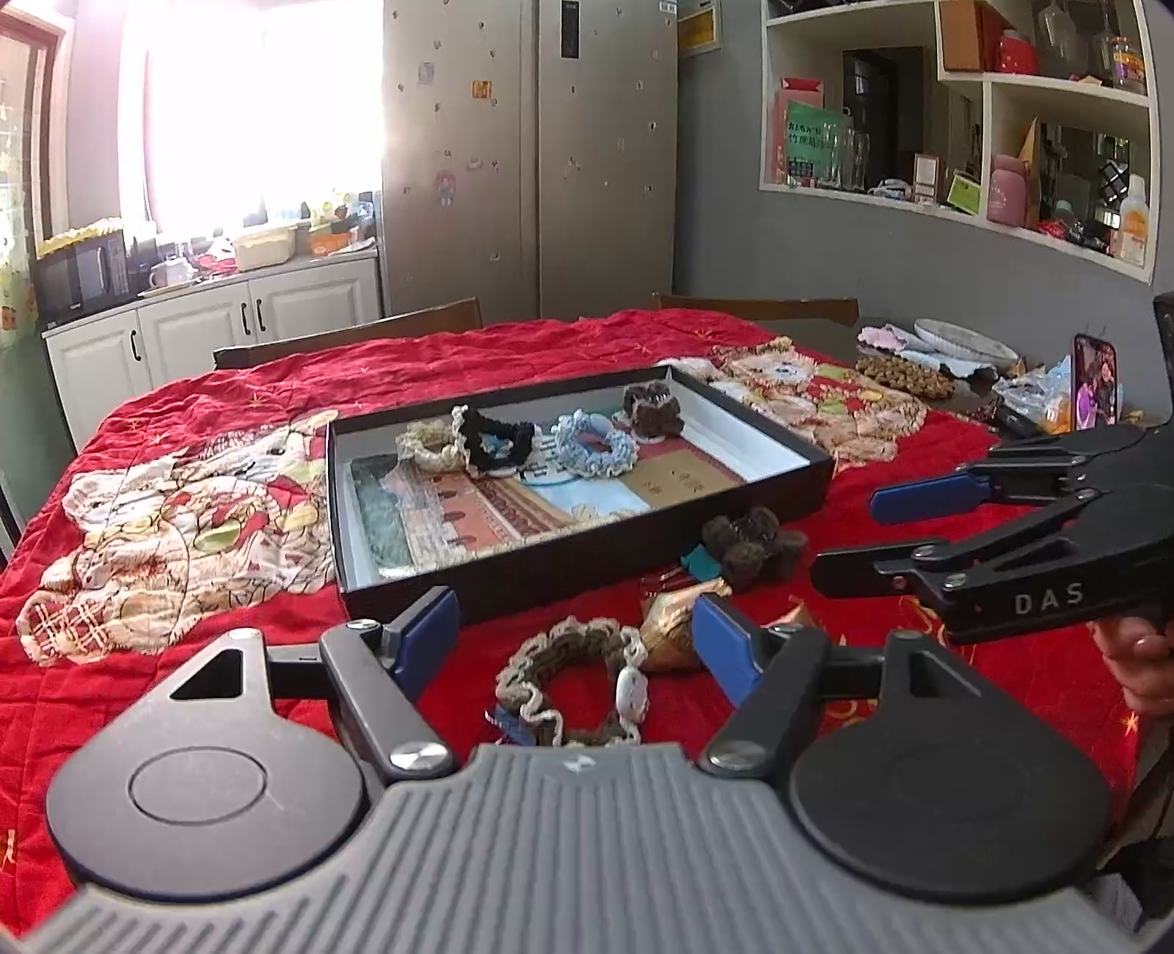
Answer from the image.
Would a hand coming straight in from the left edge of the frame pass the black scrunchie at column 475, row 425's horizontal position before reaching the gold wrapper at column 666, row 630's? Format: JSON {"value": "yes"}
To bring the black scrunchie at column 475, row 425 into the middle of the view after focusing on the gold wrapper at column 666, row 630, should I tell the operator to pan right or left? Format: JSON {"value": "left"}
